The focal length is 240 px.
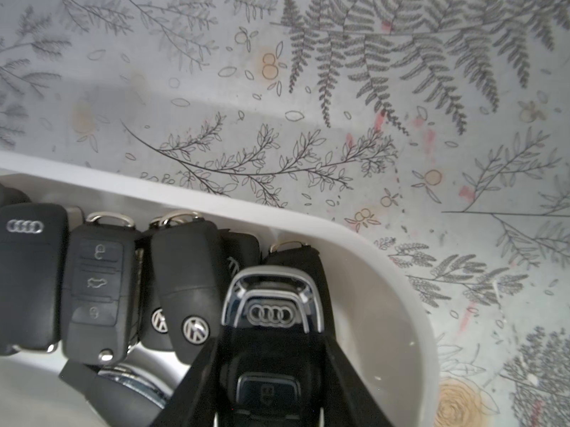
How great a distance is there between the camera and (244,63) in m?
0.135

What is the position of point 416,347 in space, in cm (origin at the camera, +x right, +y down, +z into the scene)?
(4.3, 4.1, 8.1)

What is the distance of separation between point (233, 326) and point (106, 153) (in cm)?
12.8

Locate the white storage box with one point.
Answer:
(227, 216)

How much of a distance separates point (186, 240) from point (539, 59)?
199mm

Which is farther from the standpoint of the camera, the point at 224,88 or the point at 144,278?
the point at 224,88

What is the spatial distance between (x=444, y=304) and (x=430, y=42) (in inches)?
5.25

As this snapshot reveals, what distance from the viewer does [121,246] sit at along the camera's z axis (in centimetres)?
10.7

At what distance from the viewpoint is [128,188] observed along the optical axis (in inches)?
2.89

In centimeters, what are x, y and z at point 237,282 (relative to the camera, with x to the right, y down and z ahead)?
(-1.8, 2.4, 8.9)

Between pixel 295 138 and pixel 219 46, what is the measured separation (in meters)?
0.066

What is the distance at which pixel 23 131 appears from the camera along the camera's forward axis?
0.453 ft

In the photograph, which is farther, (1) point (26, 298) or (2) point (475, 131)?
(2) point (475, 131)

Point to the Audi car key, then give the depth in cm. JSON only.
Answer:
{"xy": [269, 314], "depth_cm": 8.4}

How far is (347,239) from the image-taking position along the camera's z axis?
74 mm

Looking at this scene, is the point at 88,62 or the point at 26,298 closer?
the point at 26,298

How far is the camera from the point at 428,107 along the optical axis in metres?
0.136

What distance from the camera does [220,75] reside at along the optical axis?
0.446ft

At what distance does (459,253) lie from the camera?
0.458 ft
